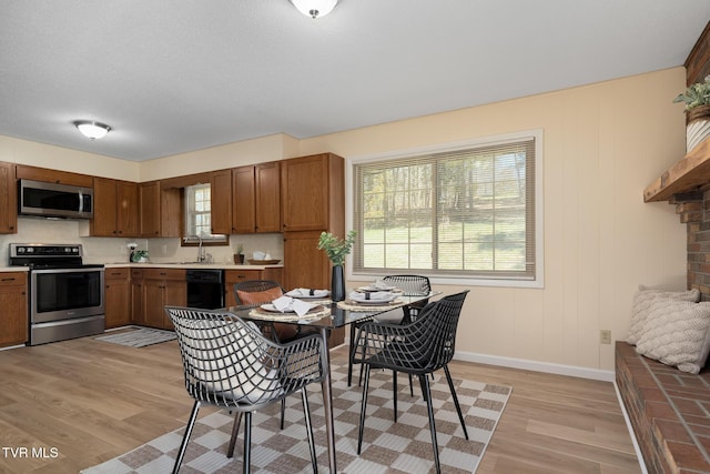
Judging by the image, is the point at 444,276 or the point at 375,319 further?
the point at 444,276

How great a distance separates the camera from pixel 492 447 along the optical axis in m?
2.19

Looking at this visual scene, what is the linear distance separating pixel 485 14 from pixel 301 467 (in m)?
2.76

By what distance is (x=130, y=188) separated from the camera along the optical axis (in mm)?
6199

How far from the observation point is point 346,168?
469 cm

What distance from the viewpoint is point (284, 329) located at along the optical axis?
2820 mm

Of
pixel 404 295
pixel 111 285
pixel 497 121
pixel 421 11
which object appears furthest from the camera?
pixel 111 285

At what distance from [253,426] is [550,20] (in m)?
3.13

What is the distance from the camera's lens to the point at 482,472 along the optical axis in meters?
1.96

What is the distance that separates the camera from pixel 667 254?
10.1ft

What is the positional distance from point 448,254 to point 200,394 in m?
2.95

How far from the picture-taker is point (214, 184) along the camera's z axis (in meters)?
5.39

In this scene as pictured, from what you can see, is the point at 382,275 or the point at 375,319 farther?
the point at 382,275

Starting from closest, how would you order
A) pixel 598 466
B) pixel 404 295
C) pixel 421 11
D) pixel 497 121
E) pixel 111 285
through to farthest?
pixel 598 466 → pixel 421 11 → pixel 404 295 → pixel 497 121 → pixel 111 285

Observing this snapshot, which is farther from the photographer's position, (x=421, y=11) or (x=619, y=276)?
(x=619, y=276)

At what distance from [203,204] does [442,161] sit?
378cm

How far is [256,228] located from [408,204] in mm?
1943

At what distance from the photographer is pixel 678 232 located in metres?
3.06

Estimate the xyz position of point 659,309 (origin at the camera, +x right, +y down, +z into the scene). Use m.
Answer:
(1.95, 0.46, 2.54)

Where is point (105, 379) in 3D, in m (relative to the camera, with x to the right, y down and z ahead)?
(-2.14, 1.22, 3.42)

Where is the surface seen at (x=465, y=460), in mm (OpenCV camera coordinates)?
(573, 1157, 2062)

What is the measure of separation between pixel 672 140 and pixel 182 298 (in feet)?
17.9

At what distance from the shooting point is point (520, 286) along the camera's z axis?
3.66 m
